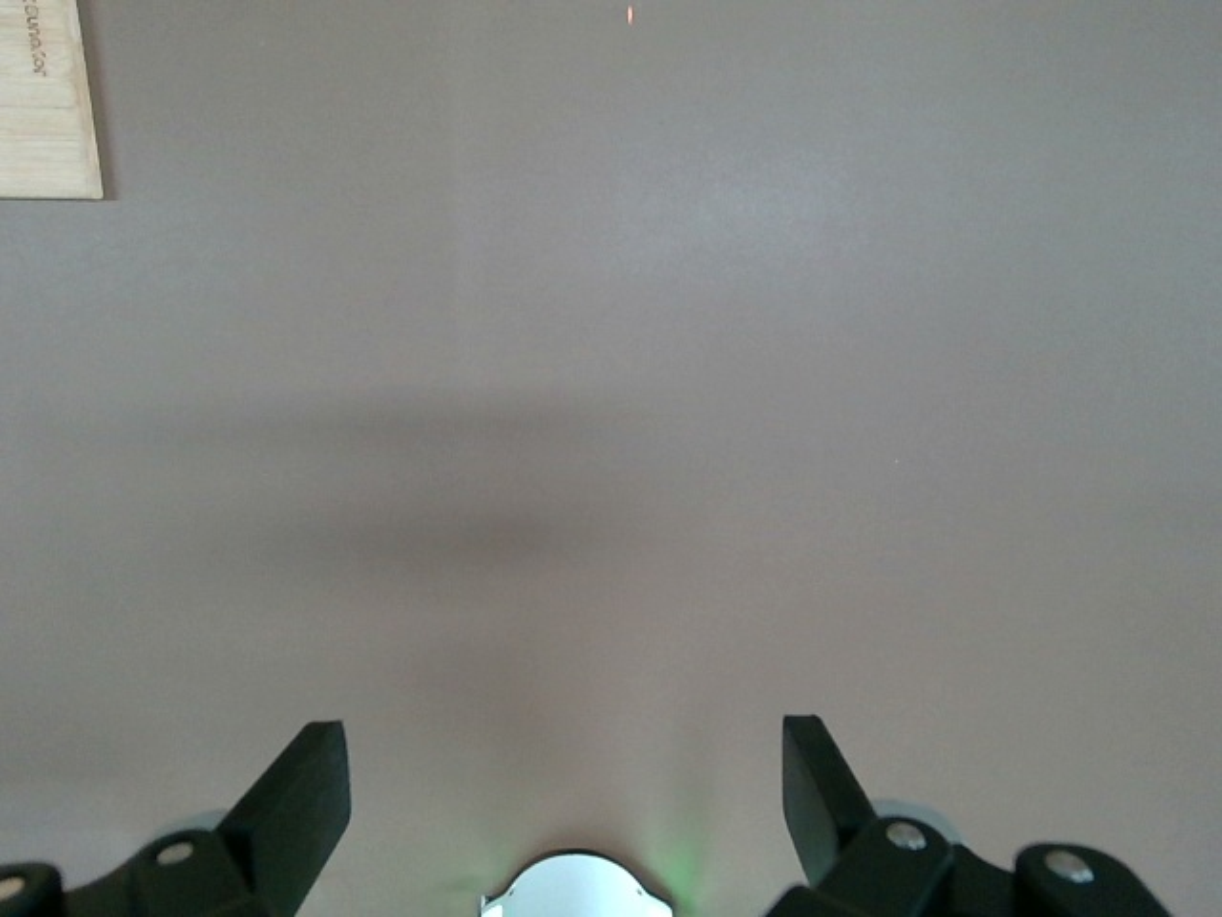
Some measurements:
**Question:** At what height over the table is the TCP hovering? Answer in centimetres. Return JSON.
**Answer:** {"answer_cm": 47.1}

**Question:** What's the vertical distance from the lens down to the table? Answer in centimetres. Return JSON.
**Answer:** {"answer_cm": 61.8}

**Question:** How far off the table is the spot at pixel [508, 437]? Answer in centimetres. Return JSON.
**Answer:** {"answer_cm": 0.0}

